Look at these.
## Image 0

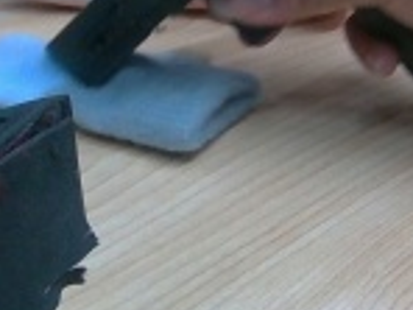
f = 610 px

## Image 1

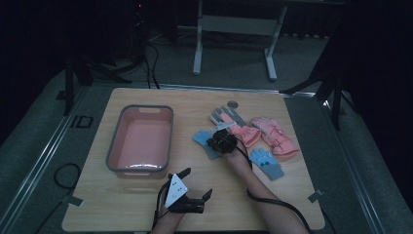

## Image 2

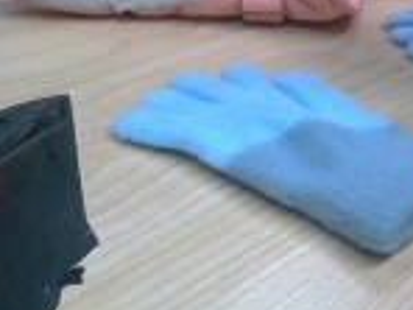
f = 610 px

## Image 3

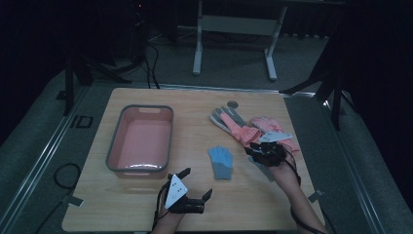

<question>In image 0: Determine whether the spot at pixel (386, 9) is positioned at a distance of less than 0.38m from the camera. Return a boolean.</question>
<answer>true</answer>
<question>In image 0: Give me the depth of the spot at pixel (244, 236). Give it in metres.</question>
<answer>about 0.193m</answer>
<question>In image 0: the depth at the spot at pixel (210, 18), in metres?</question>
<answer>about 0.339m</answer>
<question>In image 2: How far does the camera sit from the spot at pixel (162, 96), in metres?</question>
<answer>about 0.257m</answer>
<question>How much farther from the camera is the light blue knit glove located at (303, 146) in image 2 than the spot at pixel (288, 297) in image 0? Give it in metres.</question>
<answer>0.039m</answer>
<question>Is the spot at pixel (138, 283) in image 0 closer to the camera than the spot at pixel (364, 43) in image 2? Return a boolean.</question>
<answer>true</answer>
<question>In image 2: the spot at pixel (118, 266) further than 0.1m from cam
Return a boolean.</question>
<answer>true</answer>
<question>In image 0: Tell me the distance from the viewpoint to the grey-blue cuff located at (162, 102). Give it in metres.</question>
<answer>about 0.237m</answer>
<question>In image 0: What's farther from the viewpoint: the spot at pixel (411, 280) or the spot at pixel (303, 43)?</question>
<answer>the spot at pixel (303, 43)</answer>
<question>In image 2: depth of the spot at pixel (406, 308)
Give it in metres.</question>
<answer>about 0.168m</answer>
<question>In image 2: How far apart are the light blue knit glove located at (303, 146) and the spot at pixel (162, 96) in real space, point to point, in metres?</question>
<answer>about 0.072m</answer>
